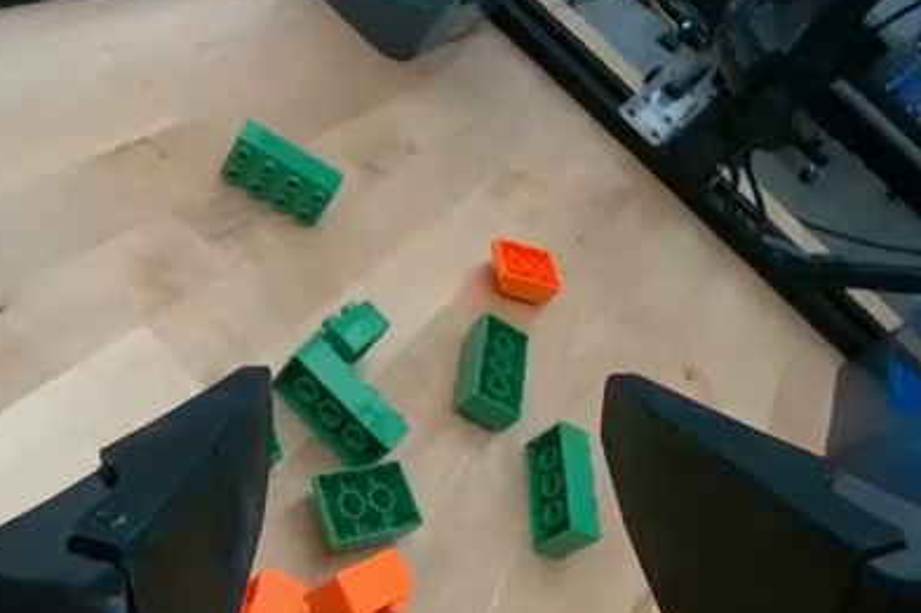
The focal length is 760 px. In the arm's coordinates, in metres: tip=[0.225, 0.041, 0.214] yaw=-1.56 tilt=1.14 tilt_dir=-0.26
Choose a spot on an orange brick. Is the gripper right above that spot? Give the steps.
Orange brick: at (525, 264)
Spot straight below the gripper: below the picture
Offset right in the picture ~ 0.220 m
Offset up in the picture ~ 0.288 m
Picture right, in the arm's axes = (cos(yaw), sin(yaw)) = (cos(-1.56), sin(-1.56)) = (0.011, -1.000)
Picture up, in the arm's axes = (-sin(yaw), cos(yaw)) = (1.000, 0.011)
Move = offset right * picture right + offset up * picture up = 0.220 * (0.011, -1.000) + 0.288 * (1.000, 0.011) = (0.290, -0.217) m
New position = tip + move = (0.225, 0.041) + (0.290, -0.217) = (0.515, -0.176) m
Length of the move = sqrt(0.290**2 + (-0.217)**2) = 0.362 m
Lined up (within 0.02 m)? 0.362 >= 0.02, so no
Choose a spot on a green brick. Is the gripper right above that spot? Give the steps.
Green brick: at (560, 456)
Spot straight below the gripper: below the picture
Offset right in the picture ~ 0.218 m
Offset up in the picture ~ 0.144 m
Picture right, in the arm's axes = (cos(yaw), sin(yaw)) = (cos(-1.56), sin(-1.56)) = (0.011, -1.000)
Picture up, in the arm's axes = (-sin(yaw), cos(yaw)) = (1.000, 0.011)
Move = offset right * picture right + offset up * picture up = 0.218 * (0.011, -1.000) + 0.144 * (1.000, 0.011) = (0.146, -0.216) m
New position = tip + move = (0.225, 0.041) + (0.146, -0.216) = (0.371, -0.175) m
Length of the move = sqrt(0.146**2 + (-0.216)**2) = 0.261 m
Lined up (within 0.02 m)? 0.261 >= 0.02, so no
